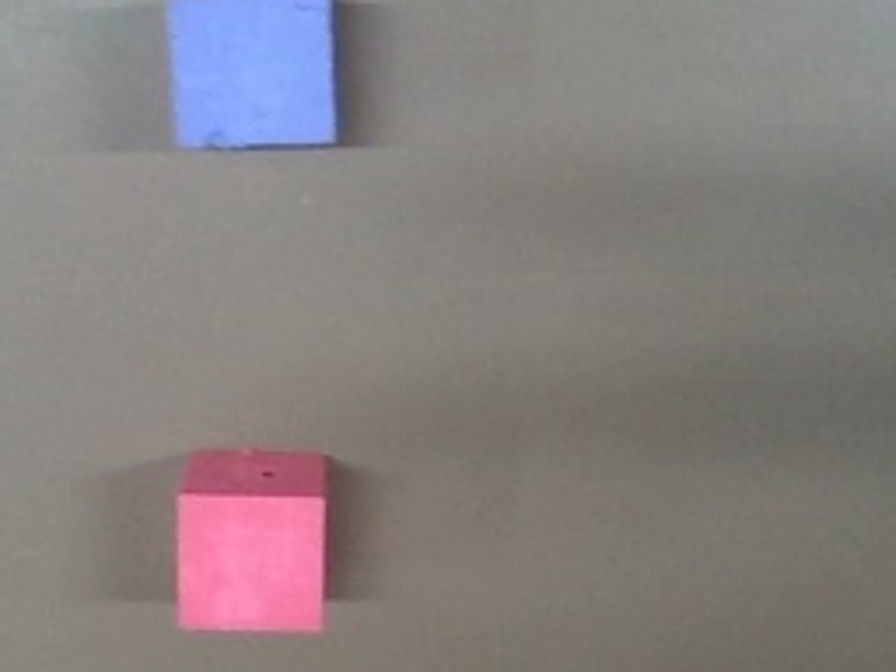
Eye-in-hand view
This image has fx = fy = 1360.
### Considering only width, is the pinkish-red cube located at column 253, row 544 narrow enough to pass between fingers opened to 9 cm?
Yes

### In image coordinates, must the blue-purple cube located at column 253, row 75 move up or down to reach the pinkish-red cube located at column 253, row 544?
Down

